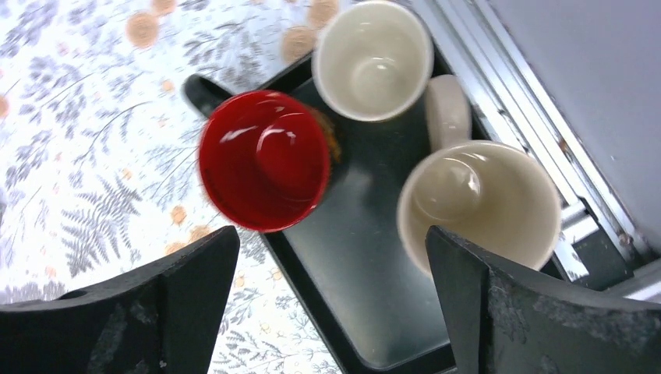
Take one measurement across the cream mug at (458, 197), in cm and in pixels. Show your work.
Actual size ≈ 8.7 cm
Edge pixels: (398, 201), (556, 191)
Apparent size = sqrt((556 - 398)^2 + (201 - 191)^2) = 158 px
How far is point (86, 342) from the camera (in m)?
0.060
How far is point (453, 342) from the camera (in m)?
0.119
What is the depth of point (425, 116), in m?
0.330
